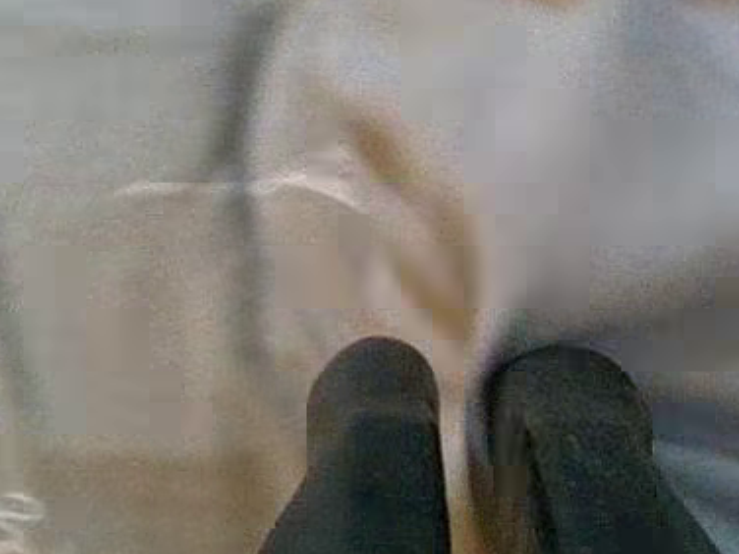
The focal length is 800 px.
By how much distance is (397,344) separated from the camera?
0.091 metres

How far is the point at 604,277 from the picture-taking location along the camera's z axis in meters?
0.089

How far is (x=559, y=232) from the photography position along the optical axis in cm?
9.1

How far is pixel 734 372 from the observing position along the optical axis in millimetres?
90

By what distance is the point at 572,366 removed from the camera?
0.271 ft

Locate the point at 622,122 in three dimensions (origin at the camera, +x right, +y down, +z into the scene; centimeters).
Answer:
(2.9, -1.8, 9.1)

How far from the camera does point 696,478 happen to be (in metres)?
0.092

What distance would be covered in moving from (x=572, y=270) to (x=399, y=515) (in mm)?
39

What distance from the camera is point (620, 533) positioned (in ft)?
0.201

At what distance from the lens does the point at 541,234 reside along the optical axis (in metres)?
0.092

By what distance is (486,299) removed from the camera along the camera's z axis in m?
0.091

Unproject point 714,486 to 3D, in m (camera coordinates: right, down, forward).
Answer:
(0.041, 0.025, 0.092)

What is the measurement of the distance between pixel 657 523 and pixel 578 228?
38mm

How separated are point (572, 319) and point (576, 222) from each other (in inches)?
0.44

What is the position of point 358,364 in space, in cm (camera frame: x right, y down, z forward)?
(-0.1, 1.0, 9.0)

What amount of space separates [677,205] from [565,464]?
0.119 feet
